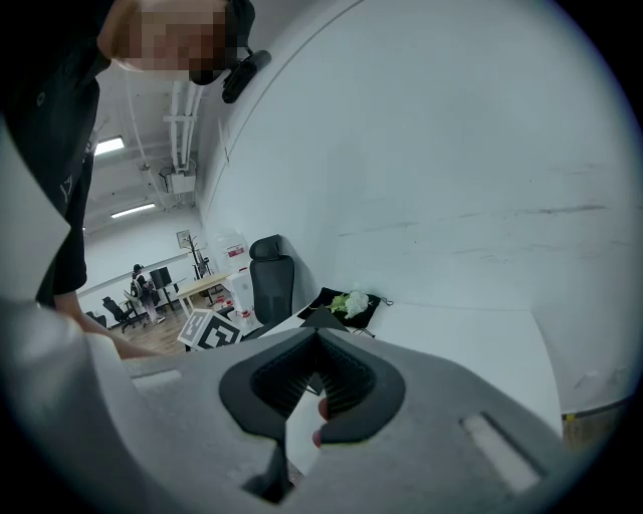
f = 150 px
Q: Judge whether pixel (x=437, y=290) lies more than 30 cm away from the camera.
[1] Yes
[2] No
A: [1] Yes
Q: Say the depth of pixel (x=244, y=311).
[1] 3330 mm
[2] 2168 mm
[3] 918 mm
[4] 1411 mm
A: [4] 1411 mm
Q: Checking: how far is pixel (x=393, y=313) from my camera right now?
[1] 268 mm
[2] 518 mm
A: [2] 518 mm
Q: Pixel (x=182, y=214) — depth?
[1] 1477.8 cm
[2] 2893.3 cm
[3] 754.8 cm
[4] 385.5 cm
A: [4] 385.5 cm
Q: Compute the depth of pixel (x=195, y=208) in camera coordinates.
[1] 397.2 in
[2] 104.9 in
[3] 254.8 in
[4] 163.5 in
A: [4] 163.5 in
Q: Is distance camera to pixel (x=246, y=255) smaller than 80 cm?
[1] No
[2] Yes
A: [1] No
